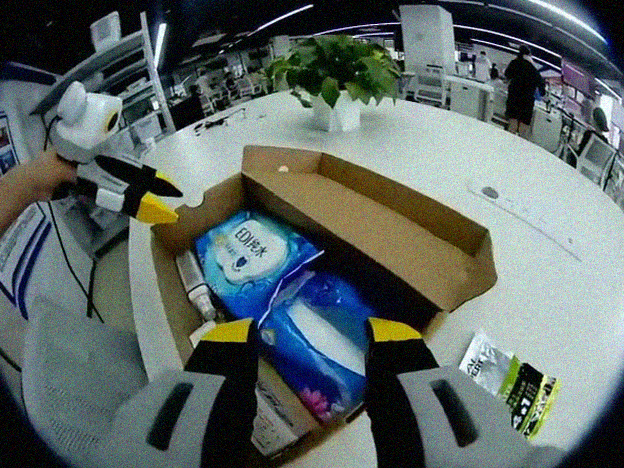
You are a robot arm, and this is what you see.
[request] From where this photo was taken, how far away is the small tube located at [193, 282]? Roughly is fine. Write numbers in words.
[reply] twenty-four centimetres
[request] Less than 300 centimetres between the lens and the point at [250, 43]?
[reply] nope
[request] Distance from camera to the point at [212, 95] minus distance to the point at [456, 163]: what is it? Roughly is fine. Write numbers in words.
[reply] four hundred twenty-two centimetres
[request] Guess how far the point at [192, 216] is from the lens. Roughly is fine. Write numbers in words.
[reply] twenty-seven centimetres
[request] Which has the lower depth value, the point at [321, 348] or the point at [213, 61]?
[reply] the point at [321, 348]
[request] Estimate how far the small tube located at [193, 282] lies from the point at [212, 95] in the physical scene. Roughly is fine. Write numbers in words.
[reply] six hundred thirty centimetres
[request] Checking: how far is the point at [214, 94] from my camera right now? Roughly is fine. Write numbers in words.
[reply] four hundred sixty-five centimetres
